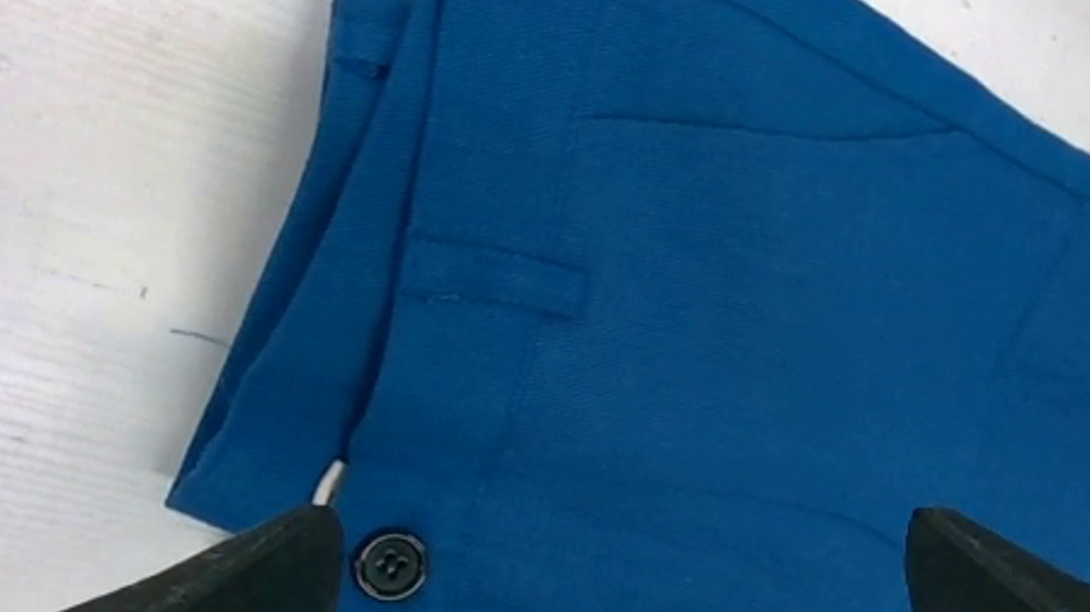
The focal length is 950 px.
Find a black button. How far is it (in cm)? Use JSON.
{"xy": [394, 557], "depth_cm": 25.5}
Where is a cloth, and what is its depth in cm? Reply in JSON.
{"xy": [668, 278], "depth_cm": 28.6}
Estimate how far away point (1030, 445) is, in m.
0.39
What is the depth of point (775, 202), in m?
0.30
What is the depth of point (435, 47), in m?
0.24
